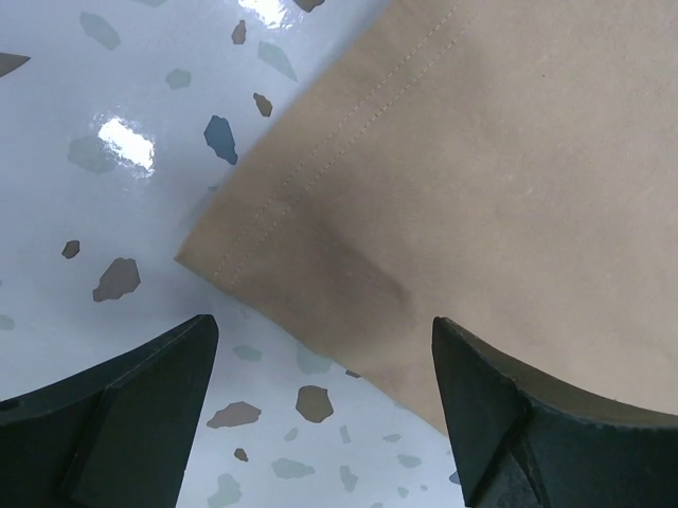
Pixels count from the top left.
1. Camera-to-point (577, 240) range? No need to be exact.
The distance from the camera to point (577, 240) comes out to 17 centimeters.
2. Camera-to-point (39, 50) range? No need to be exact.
The distance from the camera to point (39, 50) comes out to 12 centimeters.
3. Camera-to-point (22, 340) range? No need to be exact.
The distance from the camera to point (22, 340) comes out to 15 centimeters.
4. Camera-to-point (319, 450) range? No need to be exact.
The distance from the camera to point (319, 450) comes out to 19 centimeters.
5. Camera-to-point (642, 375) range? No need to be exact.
The distance from the camera to point (642, 375) comes out to 21 centimeters.
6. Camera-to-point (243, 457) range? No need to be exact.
The distance from the camera to point (243, 457) comes out to 18 centimeters.
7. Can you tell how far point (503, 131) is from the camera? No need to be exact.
From the look of it, point (503, 131) is 15 centimeters from the camera.
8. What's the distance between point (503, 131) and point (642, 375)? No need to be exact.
Measured in 3D, the distance from point (503, 131) to point (642, 375) is 15 centimeters.
